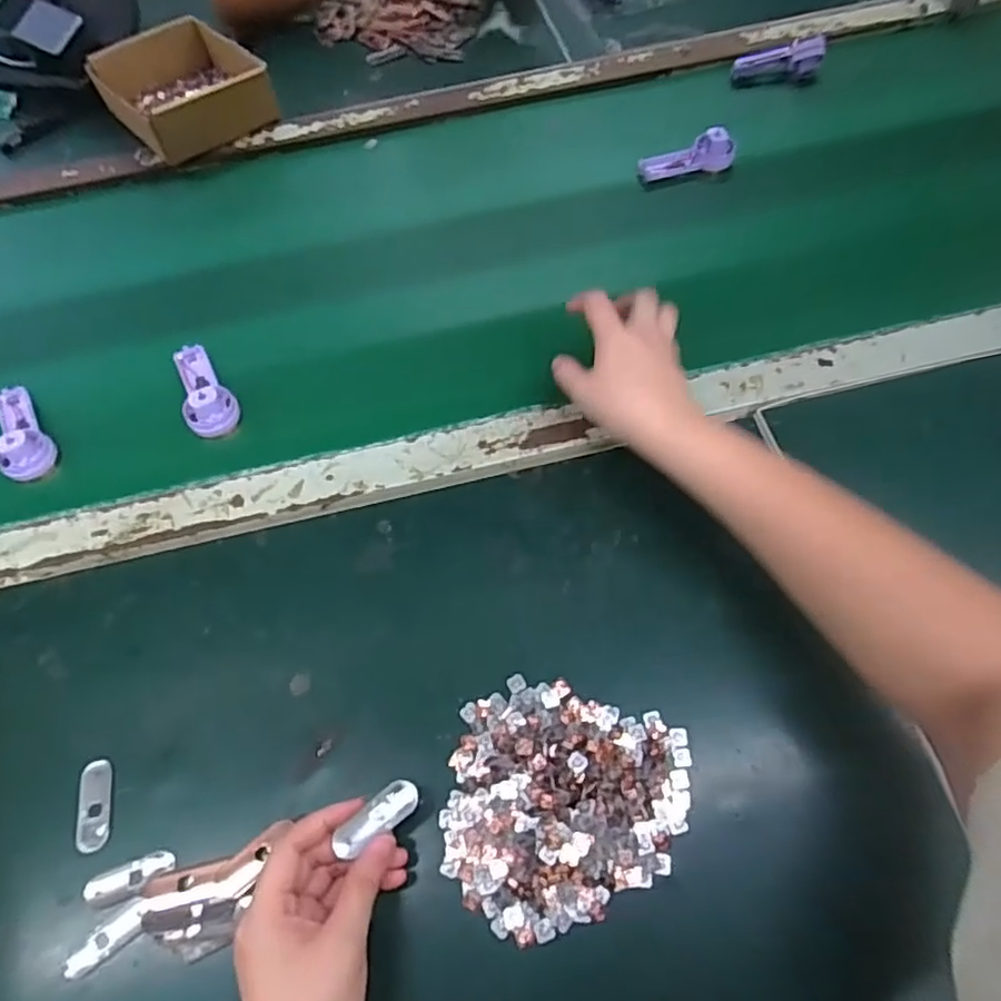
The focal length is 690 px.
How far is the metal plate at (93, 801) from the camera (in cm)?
42.2
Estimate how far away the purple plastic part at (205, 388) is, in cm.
56.6
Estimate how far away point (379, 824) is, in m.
0.38
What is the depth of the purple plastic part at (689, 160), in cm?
66.7
